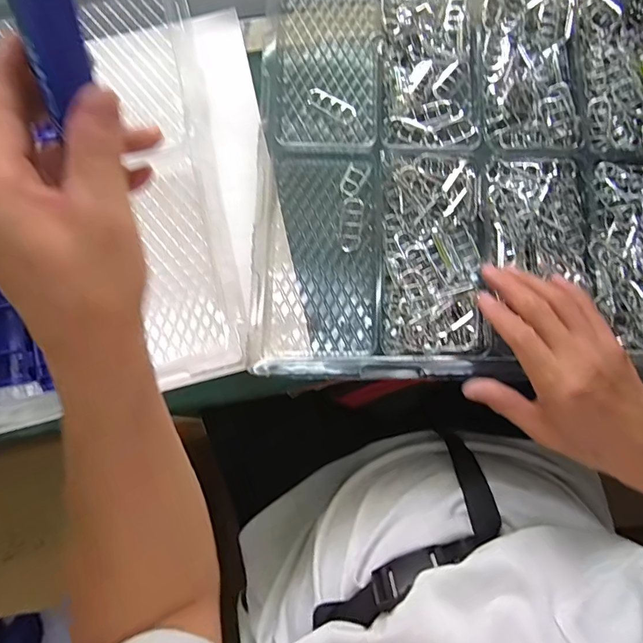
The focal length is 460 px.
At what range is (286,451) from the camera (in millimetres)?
666

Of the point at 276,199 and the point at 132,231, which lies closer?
the point at 132,231

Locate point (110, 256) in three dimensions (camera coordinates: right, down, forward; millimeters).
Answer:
(-97, -33, 224)

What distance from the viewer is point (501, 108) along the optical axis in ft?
1.348

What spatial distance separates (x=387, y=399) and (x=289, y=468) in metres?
0.160

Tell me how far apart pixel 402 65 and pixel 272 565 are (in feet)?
1.817

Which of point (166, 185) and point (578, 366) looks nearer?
point (578, 366)

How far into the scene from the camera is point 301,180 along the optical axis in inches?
17.48

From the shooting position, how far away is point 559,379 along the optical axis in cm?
31.4

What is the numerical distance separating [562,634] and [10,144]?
40.8 centimetres

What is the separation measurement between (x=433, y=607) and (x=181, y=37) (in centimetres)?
53.6

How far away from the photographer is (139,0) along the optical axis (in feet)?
1.510

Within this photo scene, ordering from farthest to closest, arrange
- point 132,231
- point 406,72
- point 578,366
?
point 406,72
point 578,366
point 132,231

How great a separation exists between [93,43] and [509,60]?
43.3 centimetres

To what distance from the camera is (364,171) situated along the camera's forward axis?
43.9 centimetres

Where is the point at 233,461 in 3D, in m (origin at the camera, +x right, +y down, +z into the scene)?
(-0.107, 0.169, 0.643)

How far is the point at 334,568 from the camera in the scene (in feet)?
1.475

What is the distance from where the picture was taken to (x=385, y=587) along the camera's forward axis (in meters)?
0.399

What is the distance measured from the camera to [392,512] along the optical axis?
44.9 centimetres

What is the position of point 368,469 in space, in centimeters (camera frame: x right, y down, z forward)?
(5.5, 15.4, 53.1)

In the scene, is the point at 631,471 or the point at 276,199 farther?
the point at 276,199

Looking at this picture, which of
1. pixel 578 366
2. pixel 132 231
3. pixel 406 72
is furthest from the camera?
pixel 406 72

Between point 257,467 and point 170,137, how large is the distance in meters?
0.426
